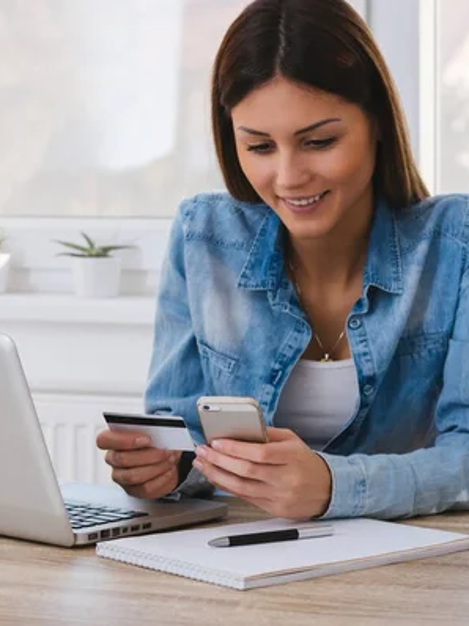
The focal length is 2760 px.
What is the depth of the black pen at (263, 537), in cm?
309.2
